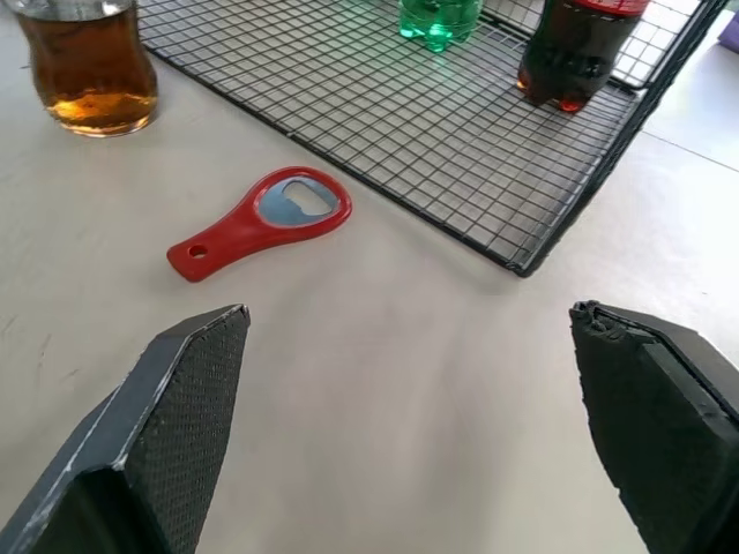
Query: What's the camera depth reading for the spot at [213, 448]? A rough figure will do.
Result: 8 cm.
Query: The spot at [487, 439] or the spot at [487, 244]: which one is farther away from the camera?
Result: The spot at [487, 244] is more distant.
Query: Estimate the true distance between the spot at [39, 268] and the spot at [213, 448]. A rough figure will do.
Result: Looks like 14 cm.
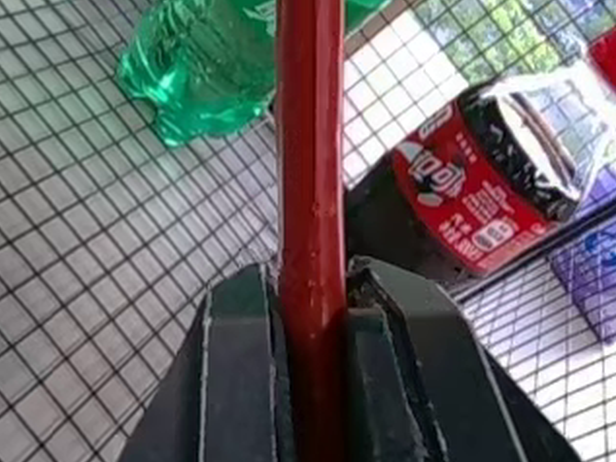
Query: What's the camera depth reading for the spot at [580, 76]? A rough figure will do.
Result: 28 cm.
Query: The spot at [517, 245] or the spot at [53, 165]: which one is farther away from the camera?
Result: The spot at [517, 245] is more distant.
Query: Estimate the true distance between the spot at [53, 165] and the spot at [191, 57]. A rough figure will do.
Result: Looks like 7 cm.
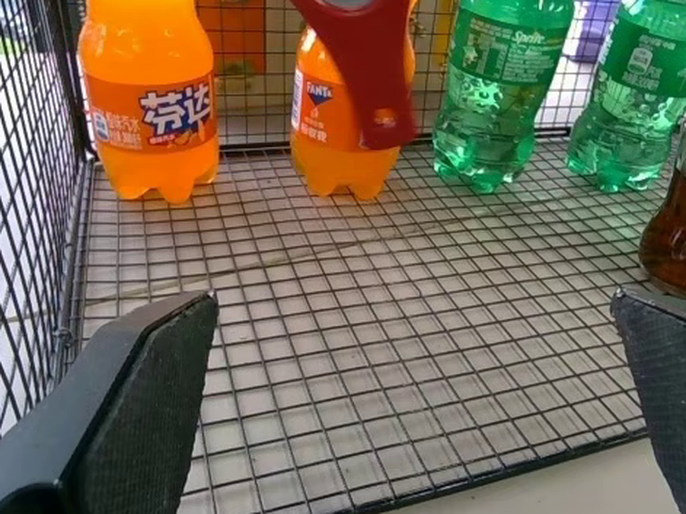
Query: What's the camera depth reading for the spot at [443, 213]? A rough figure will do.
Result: 31 cm.
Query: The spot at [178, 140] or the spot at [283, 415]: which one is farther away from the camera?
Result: The spot at [178, 140] is more distant.
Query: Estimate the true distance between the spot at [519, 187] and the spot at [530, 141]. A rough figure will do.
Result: Looks like 3 cm.
